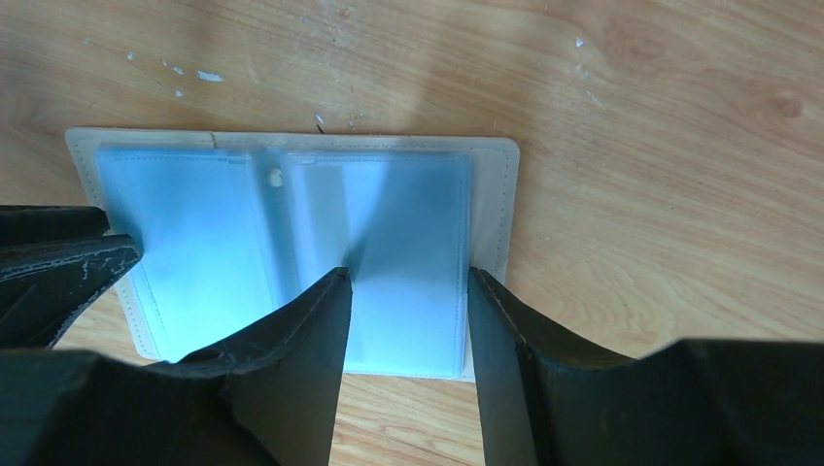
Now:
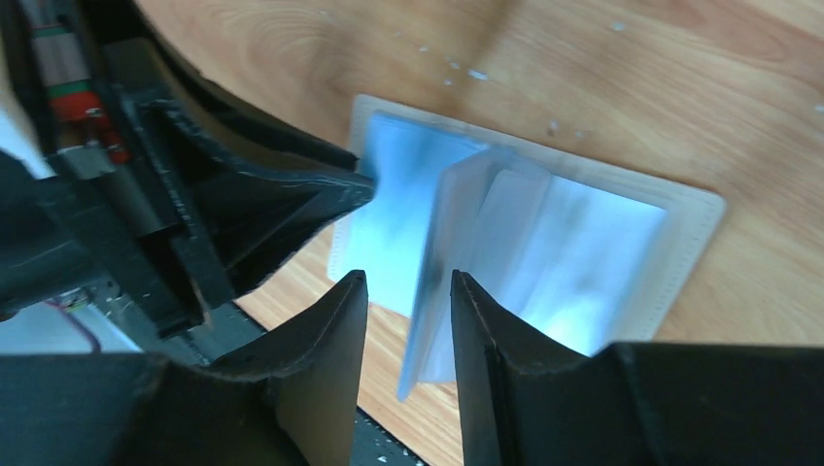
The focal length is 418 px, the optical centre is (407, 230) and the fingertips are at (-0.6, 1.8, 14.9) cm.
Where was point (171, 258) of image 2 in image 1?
out of view
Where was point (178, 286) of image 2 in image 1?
out of view
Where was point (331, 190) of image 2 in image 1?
[55, 275]
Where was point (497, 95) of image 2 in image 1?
[244, 96]
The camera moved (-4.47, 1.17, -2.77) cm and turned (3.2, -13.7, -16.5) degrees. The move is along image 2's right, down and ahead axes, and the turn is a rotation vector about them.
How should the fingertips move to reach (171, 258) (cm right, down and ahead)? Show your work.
In image 1: out of view, so can't triangulate
Depth ~ 13.2 cm
Right of the camera = (x - centre x) * depth / focal length = (171 - 407) * 13.2 / 418 = -7.5 cm
Down from the camera = (y - centre y) * depth / focal length = (258 - 230) * 13.2 / 418 = 0.9 cm
From the fingertips = (right, down, depth) - fingertips = (-7.5, 0.9, 13.2) - (-0.6, 1.8, 14.9) = (-6.9, -0.9, -1.7) cm
Between the fingers? no
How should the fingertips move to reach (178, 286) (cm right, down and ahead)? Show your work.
In image 1: out of view, so can't triangulate
Depth ~ 13.7 cm
Right of the camera = (x - centre x) * depth / focal length = (178 - 407) * 13.7 / 418 = -7.5 cm
Down from the camera = (y - centre y) * depth / focal length = (286 - 230) * 13.7 / 418 = 1.8 cm
From the fingertips = (right, down, depth) - fingertips = (-7.5, 1.8, 13.7) - (-0.6, 1.8, 14.9) = (-6.9, 0.0, -1.2) cm
Between the fingers? no
